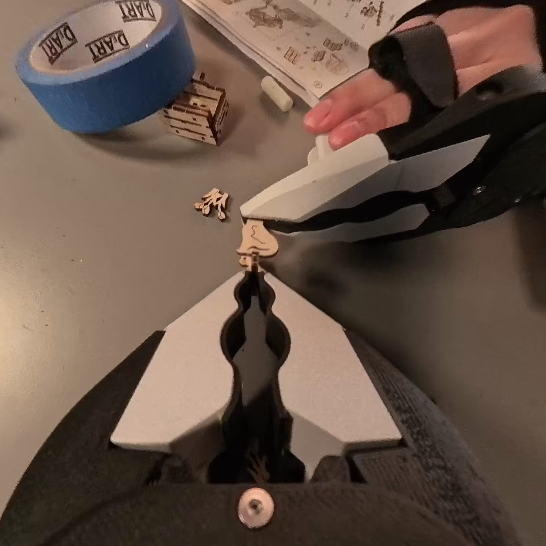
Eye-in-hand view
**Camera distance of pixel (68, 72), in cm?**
15.5 cm

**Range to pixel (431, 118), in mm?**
125 mm

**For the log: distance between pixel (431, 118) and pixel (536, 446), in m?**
0.165 m

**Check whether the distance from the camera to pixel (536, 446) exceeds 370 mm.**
no

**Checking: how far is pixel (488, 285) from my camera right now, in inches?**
7.4 in

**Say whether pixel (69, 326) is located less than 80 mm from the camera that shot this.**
no

